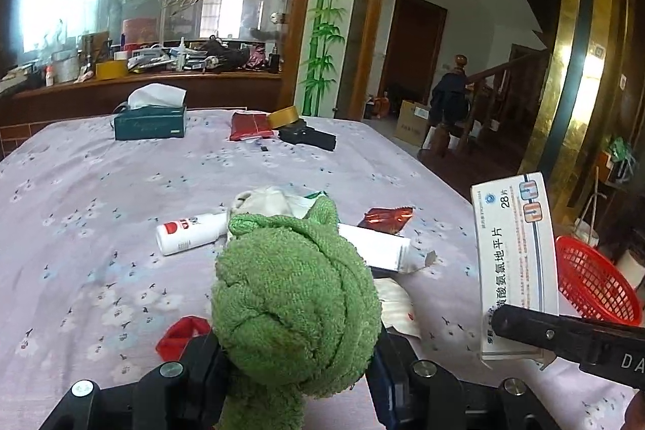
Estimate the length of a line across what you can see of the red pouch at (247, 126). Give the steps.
Actual span ~ 8.0 cm
Edge pixels: (230, 126), (269, 126)
Apparent span = 269 - 230 = 39 px
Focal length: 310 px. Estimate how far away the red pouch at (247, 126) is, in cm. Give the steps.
Depth = focal length * actual span / apparent span = 310 * 8.0 / 39 = 63.6 cm
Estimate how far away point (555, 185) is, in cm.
144.5
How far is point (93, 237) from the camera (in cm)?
28.8
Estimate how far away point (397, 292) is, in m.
0.25
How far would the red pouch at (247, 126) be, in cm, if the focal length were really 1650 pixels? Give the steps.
Depth = focal length * actual span / apparent span = 1650 * 8.0 / 39 = 338.5 cm
